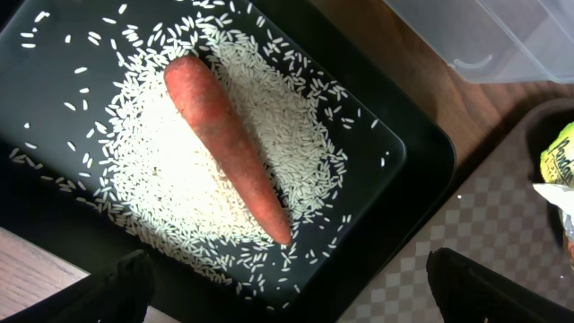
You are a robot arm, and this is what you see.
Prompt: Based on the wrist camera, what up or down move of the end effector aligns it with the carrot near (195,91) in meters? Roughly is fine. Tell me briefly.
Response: Approximately 0.04 m up.

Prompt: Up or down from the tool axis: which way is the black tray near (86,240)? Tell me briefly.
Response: It's down.

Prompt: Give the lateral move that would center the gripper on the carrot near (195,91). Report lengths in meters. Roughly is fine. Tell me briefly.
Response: Something like 0.05 m left.

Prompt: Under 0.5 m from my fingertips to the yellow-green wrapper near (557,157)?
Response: Yep

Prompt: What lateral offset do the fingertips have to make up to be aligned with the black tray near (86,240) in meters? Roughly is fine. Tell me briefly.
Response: Close to 0.12 m left.

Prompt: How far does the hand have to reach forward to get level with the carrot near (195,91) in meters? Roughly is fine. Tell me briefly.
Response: Still 0.09 m.

